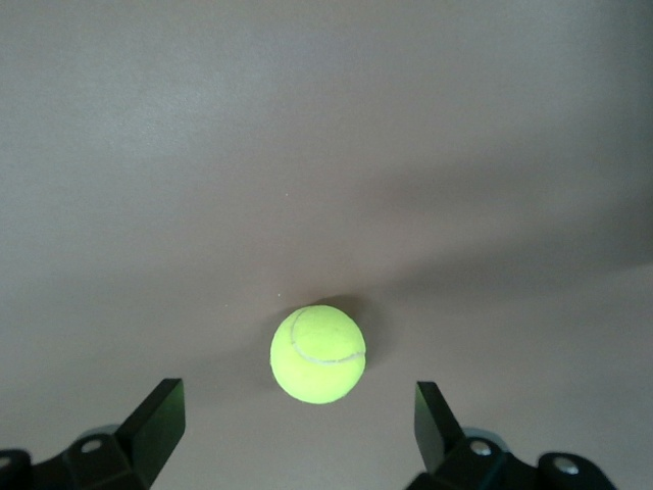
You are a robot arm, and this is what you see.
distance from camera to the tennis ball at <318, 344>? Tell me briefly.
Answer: 23.6 centimeters, roughly.
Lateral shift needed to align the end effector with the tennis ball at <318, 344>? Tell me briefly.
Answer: Looks like 0.5 centimeters right.
